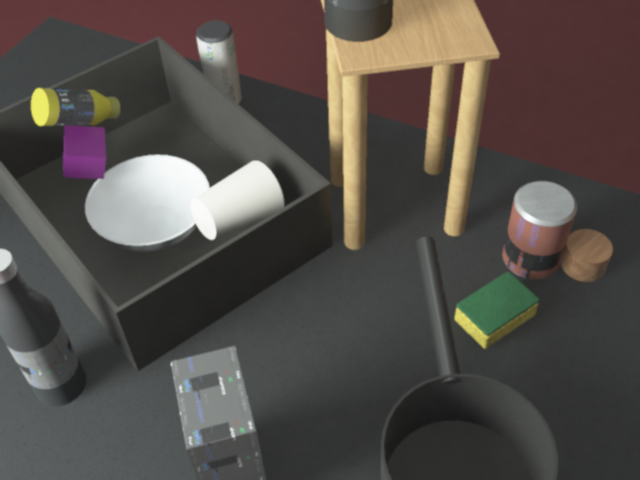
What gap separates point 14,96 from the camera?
131.3cm

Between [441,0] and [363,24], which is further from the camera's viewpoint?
[441,0]

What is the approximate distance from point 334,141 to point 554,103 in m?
1.562

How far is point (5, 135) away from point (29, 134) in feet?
0.115

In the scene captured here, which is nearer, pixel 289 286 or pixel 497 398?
pixel 497 398

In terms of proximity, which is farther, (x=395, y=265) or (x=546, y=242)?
(x=395, y=265)

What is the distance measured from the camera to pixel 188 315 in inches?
38.15

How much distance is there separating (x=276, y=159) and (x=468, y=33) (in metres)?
0.312

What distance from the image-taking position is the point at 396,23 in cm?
90.7

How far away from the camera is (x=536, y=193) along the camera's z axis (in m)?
0.988

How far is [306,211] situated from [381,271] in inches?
5.35

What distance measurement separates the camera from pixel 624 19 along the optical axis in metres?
2.733

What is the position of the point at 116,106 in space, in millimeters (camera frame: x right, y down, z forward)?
(-284, -186, 1136)

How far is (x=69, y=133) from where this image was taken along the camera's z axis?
1.095 metres

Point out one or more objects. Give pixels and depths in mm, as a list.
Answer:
- sponge (496,309): 973 mm
- bottle (72,107): 1079 mm

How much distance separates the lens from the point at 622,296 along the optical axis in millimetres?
1020

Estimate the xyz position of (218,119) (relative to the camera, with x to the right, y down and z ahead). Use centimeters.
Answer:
(-14.6, -17.3, 116.8)

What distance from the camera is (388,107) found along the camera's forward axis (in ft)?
8.136
